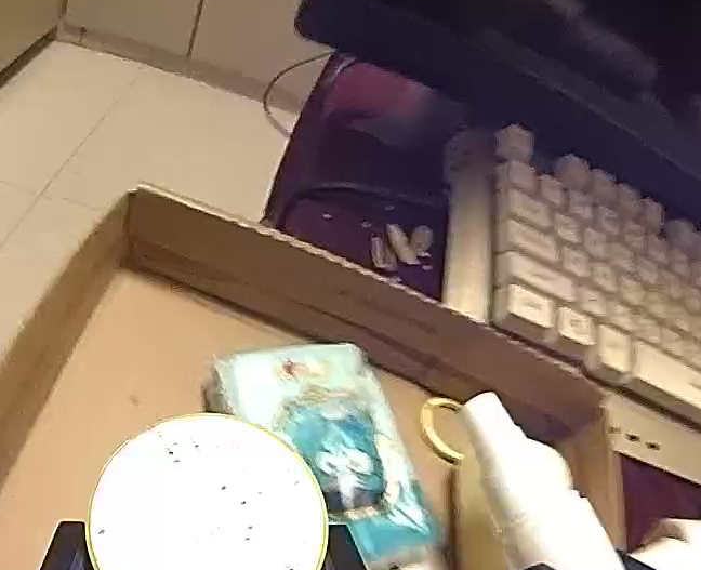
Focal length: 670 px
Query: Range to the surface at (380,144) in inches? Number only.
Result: 14.4
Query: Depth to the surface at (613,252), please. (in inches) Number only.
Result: 12.9
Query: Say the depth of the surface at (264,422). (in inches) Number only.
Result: 7.6
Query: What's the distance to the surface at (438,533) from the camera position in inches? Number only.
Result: 8.6
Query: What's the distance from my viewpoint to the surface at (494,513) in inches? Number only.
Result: 6.9
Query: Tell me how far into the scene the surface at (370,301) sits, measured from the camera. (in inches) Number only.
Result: 9.3
